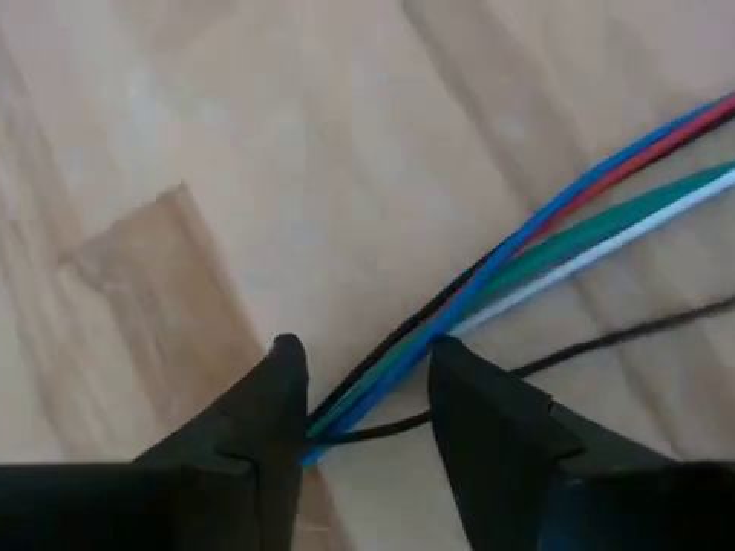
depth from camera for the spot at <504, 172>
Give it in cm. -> 11.5 cm
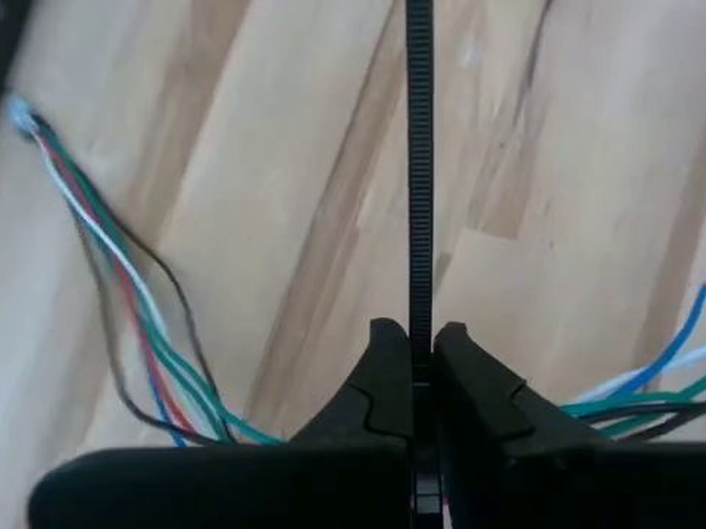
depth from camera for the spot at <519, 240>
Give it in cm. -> 18.9 cm
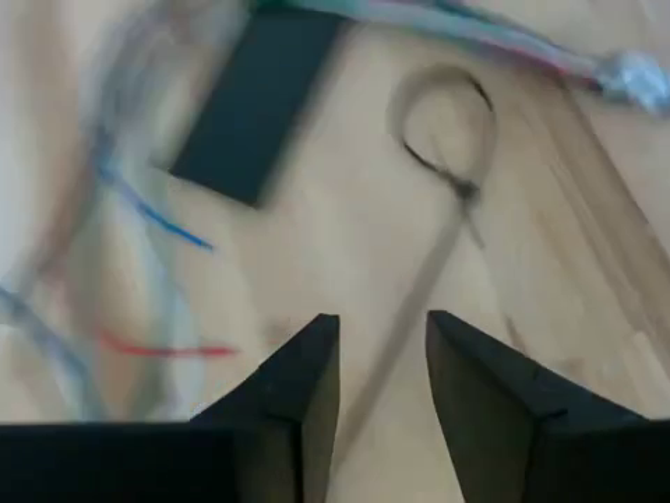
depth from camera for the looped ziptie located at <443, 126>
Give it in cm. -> 18.3 cm
